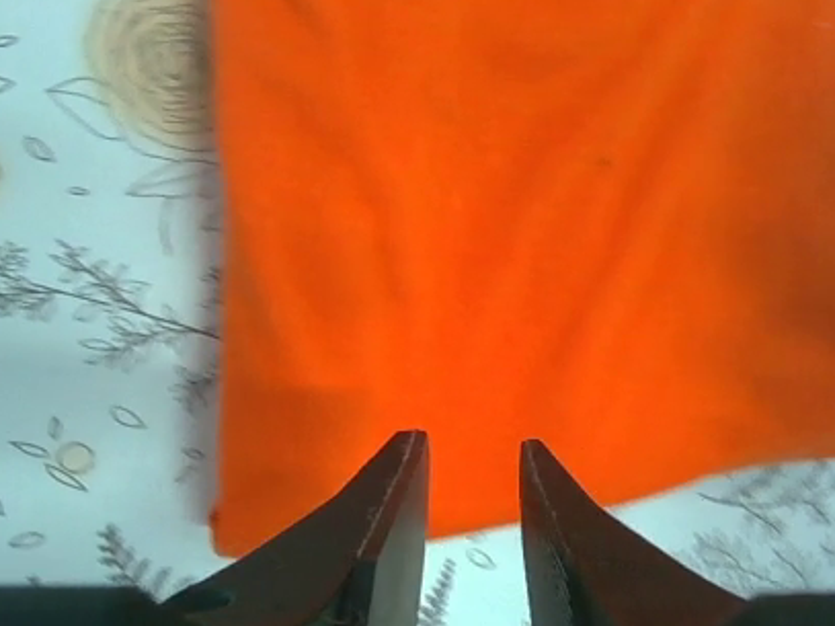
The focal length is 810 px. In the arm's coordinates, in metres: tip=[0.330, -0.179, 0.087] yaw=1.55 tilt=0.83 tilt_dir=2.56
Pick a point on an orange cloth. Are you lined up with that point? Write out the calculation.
Orange cloth: pixel (561, 113)
Where the gripper would land if it went straight down: (353, 391)
Error right in the picture ~ 0.058 m
Error up in the picture ~ 0.068 m
Picture right, in the arm's axes = (cos(yaw), sin(yaw)) = (cos(1.55), sin(1.55)) = (0.021, 1.000)
Picture up, in the arm's axes = (-sin(yaw), cos(yaw)) = (-1.000, 0.021)
Move = error right * picture right + error up * picture up = 0.058 * (0.021, 1.000) + 0.068 * (-1.000, 0.021) = (-0.067, 0.059) m
Goal = tip + move = (0.330, -0.179) + (-0.067, 0.059) = (0.263, -0.120) m
Length of the move = sqrt((-0.067)**2 + 0.059**2) = 0.089 m
Lined up (within 0.02 m)? 0.089 >= 0.02, so no
